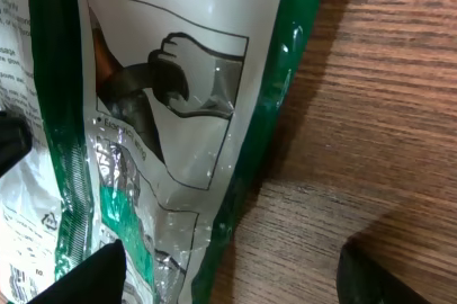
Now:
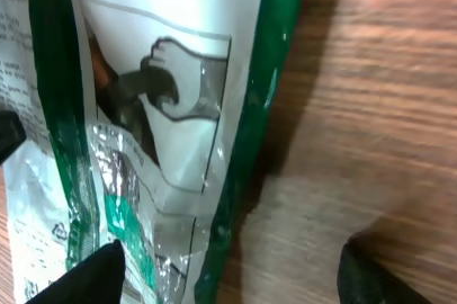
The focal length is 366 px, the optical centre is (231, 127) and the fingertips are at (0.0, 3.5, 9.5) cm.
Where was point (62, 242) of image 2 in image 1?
[52, 232]
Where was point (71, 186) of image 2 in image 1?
[64, 176]
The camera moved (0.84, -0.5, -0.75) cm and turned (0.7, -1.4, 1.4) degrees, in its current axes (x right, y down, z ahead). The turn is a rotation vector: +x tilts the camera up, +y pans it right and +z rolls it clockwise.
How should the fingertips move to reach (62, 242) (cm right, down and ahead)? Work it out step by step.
Match in image 1: (52, 232)
Lens distortion: small
Without the rotation = (52, 232) rotated by (-0.7, 1.4, -1.4) degrees = (65, 240)
Shift in x = 65 − 62 = 3 px, too small to triangulate
Estimated depth ≈ 15.5 cm
Right of the camera = (x − centre x) × depth / focal length = (62 − 231) × 15.5 / 366 = -7.2 cm
Down from the camera = (y − centre y) × depth / focal length = (242 − 127) × 15.5 / 366 = 4.9 cm
From the fingertips = (right, down, depth) − fingertips = (-7.2, 4.9, 15.5) − (0.0, 3.5, 9.5) = (-7.2, 1.4, 6.0) cm
Would the fingertips close on that exact spot? no
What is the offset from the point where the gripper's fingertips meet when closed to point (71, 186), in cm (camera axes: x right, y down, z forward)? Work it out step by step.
Match in image 1: (64, 176)
Lens distortion: small
Without the rotation = (64, 176) rotated by (-0.7, 1.4, -1.4) degrees = (76, 184)
Shift in x = 76 − 71 = 5 px, too small to triangulate
Estimated depth ≈ 13.6 cm
Right of the camera = (x − centre x) × depth / focal length = (71 − 231) × 13.6 / 366 = -5.9 cm
Down from the camera = (y − centre y) × depth / focal length = (186 − 127) × 13.6 / 366 = 2.2 cm
From the fingertips = (right, down, depth) − fingertips = (-5.9, 2.2, 13.6) − (0.0, 3.5, 9.5) = (-5.9, -1.3, 4.1) cm
Would the fingertips close on that exact spot? no
